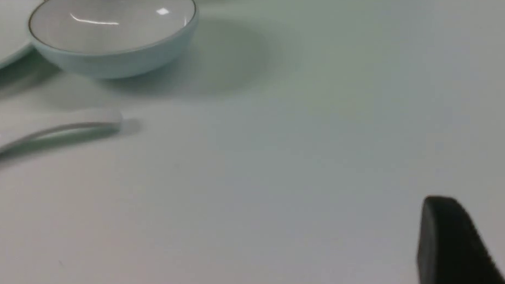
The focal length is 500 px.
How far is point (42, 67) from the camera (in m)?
0.417
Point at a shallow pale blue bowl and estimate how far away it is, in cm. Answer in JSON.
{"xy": [112, 28], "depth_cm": 47.3}
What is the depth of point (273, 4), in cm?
52.9
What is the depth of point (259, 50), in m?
0.450
